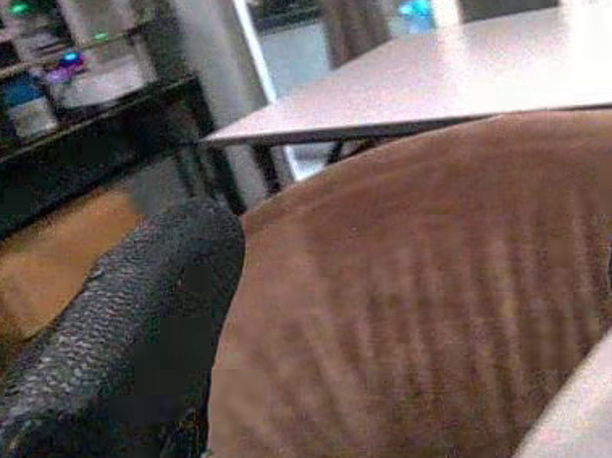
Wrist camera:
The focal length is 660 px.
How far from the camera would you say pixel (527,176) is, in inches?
About 25.2 in.
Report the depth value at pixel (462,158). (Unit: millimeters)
About 685 mm.
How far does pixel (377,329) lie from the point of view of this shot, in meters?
About 0.696 m.
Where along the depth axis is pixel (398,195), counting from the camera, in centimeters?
About 70.5 cm.
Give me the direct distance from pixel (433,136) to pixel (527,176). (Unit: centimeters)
About 13.5 cm.
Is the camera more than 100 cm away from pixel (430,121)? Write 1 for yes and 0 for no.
0
